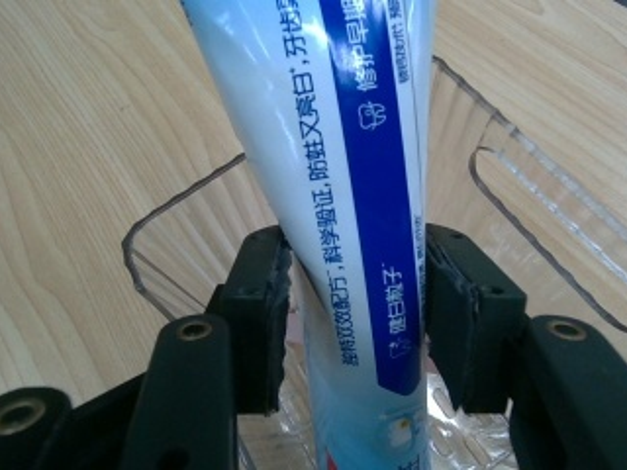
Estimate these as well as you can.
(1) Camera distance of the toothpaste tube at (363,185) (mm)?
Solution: 71 millimeters
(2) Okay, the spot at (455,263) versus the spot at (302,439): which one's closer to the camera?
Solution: The spot at (455,263)
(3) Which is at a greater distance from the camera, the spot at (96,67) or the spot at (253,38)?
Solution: The spot at (96,67)
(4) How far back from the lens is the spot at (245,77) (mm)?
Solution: 66 millimeters
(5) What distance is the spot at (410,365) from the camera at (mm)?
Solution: 84 millimeters
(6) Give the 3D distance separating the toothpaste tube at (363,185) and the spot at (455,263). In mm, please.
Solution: 25 millimeters
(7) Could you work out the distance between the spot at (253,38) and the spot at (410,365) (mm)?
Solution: 65 millimeters
